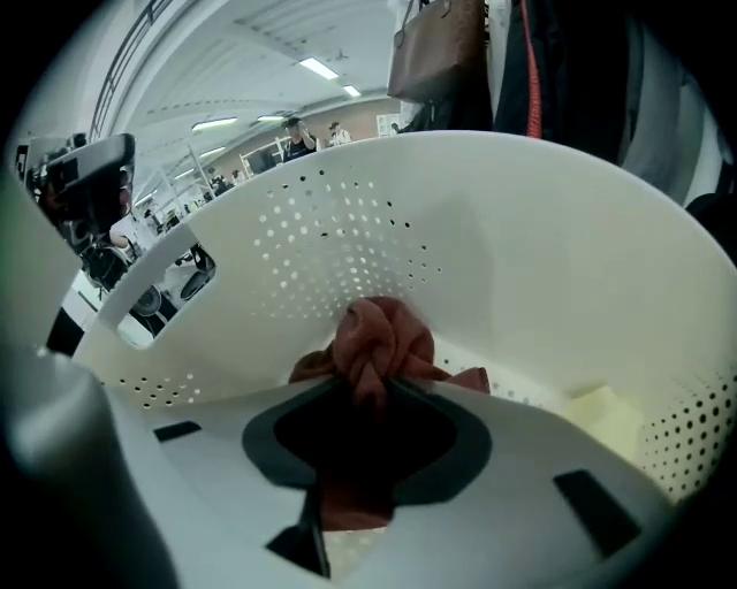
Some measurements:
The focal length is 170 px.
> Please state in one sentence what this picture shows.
The picture shows a gripper grasping a reddish-brown cloth inside a cream-coloured basket with perforated sides, in a brightly lit room.
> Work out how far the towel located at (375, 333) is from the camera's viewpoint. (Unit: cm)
10.5
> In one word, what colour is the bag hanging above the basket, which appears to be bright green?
Brown
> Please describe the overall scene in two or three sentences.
A gripper is holding a reddish-brown cloth inside a pale, perforated basket, where a pale yellow item also lies. Dark and grey garments and a brown bag hang at the upper right. Beyond the basket is a bright indoor workspace with ceiling lights and several people.
